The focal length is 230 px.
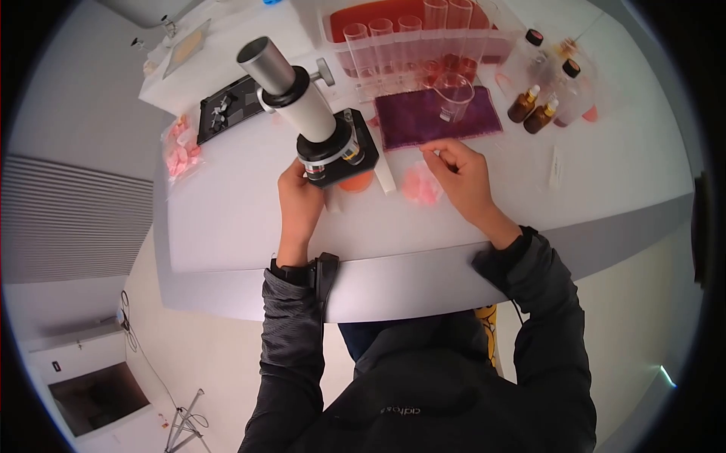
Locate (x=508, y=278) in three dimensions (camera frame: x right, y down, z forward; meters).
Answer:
(0.211, 0.067, 0.266)

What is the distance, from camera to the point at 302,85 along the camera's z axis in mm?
137

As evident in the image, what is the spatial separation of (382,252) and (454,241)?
107 mm

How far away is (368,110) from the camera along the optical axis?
0.358 meters

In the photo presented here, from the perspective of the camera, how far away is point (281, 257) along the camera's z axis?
0.297 m

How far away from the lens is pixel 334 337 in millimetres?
609

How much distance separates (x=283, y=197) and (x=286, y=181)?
20mm

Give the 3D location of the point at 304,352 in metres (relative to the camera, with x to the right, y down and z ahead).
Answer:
(-0.078, 0.188, 0.316)

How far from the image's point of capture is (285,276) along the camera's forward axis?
0.292 metres

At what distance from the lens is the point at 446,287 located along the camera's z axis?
1.422ft

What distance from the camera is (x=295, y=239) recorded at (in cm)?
28.5

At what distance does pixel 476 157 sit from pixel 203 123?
56.4 centimetres

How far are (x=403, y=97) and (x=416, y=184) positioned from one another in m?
0.152

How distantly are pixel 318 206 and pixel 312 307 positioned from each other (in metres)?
0.144

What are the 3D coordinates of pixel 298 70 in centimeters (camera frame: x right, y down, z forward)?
(-4.1, -11.5, 13.6)

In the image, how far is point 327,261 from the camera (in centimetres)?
31.4

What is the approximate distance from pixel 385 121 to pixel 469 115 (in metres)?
0.142

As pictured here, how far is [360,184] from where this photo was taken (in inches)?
14.13
